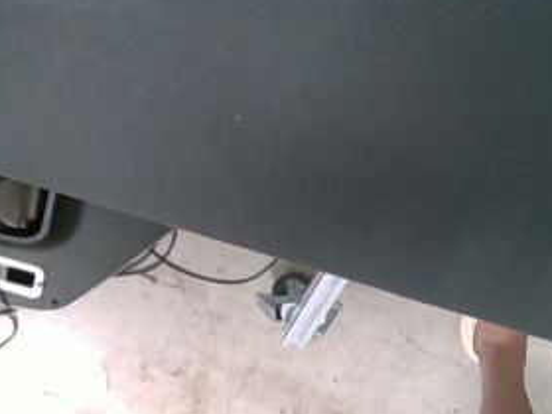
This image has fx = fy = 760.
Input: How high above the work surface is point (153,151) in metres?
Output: 0.000 meters
